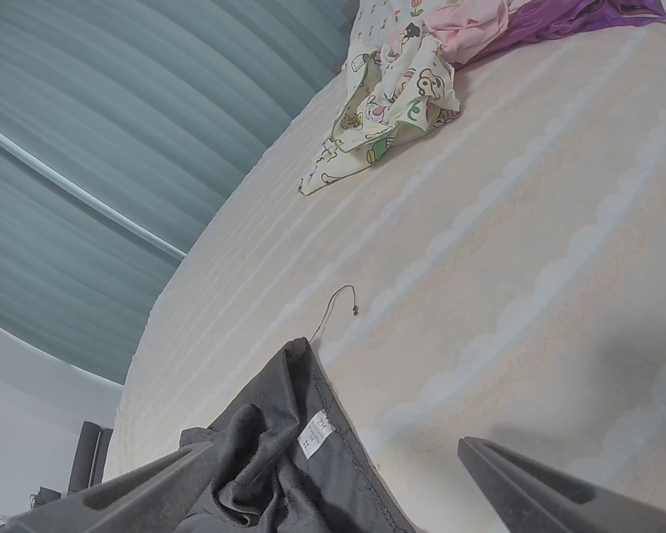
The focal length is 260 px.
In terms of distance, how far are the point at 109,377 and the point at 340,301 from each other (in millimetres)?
2737

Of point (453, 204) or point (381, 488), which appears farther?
point (453, 204)

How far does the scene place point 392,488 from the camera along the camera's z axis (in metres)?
0.106

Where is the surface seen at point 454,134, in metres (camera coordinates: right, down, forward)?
(0.120, -0.136, 0.246)

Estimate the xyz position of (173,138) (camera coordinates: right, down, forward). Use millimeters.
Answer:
(-857, -731, 1277)

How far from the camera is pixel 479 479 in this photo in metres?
0.063

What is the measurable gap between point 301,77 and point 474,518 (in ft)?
5.656

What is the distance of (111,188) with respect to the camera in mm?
1264

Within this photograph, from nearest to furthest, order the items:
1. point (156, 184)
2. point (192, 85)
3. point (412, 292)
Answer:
point (412, 292) → point (192, 85) → point (156, 184)

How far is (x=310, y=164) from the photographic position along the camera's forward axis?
516mm

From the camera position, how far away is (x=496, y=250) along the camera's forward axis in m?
0.149

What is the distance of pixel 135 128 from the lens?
1176 mm

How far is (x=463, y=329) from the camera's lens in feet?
0.445

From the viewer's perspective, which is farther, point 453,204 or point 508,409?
point 453,204

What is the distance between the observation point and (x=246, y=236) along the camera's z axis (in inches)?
21.72

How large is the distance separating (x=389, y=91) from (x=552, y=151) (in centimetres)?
18.8

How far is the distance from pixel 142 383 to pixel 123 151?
50.73 inches

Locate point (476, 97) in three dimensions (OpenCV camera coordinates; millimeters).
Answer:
(161, -198, 261)

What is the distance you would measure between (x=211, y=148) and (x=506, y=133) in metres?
1.534

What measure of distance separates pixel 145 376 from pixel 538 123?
0.997 meters

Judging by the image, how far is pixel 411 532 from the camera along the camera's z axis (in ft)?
0.271

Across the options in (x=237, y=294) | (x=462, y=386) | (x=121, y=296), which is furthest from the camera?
(x=121, y=296)

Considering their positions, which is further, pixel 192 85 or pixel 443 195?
pixel 192 85
